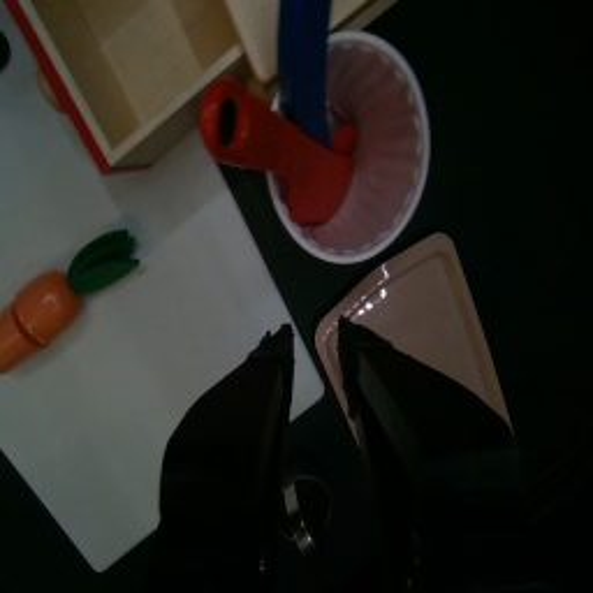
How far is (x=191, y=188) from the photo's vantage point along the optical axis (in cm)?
31.6

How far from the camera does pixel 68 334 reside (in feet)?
1.059

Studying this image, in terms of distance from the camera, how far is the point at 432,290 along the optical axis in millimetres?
356

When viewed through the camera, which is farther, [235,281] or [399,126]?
[235,281]

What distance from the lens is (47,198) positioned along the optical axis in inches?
11.93

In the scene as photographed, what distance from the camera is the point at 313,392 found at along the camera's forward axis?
358mm

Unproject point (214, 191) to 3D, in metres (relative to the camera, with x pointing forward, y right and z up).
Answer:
(0.319, -0.074, 0.068)

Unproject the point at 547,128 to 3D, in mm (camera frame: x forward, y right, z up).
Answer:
(343, 238, 119)

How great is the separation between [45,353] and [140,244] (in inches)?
4.47

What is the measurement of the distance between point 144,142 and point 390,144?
0.553ft

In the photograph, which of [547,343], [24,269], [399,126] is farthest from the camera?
[547,343]

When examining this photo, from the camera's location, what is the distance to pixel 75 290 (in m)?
0.302

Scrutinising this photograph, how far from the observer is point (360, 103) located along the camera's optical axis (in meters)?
0.273

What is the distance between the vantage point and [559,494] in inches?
16.18

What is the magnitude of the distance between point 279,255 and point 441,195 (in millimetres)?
158

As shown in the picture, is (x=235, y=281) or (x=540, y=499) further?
(x=540, y=499)

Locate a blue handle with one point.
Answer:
(304,52)

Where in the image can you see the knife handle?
(274, 144)

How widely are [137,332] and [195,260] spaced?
0.240 ft

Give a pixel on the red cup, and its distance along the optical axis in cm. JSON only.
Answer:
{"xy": [364, 144], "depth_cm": 29.2}
